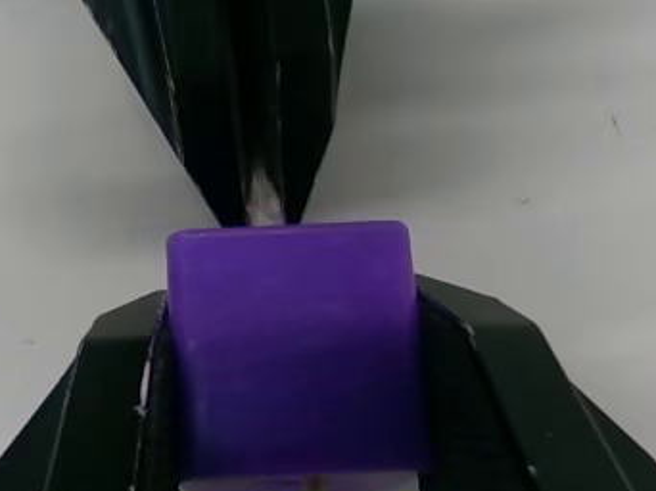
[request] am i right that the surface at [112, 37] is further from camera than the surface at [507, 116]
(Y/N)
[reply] N
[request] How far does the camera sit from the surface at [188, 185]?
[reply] It's roughly 11.1 centimeters from the lens.
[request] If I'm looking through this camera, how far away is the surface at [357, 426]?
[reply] Around 8.0 centimeters.
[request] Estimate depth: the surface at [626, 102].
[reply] 12.7 centimeters.
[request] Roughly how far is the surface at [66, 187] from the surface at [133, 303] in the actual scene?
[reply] Just about 3.1 centimeters.
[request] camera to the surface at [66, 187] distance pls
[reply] Estimated at 10.9 centimeters.
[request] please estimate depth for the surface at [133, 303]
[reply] Roughly 8.7 centimeters from the viewpoint.
